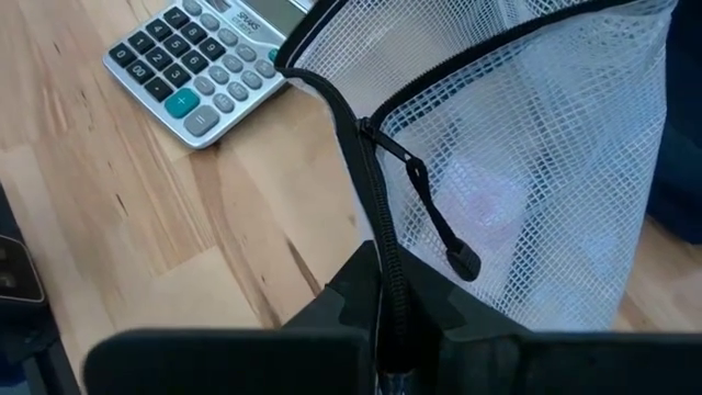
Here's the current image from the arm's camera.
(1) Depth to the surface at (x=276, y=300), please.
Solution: 8.9 inches
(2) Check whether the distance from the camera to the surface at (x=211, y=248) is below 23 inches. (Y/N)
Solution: Y
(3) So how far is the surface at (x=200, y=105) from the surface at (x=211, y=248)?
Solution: 4.2 inches
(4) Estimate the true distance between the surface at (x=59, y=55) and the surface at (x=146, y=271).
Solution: 7.6 inches
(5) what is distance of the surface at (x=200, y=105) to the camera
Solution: 10.2 inches
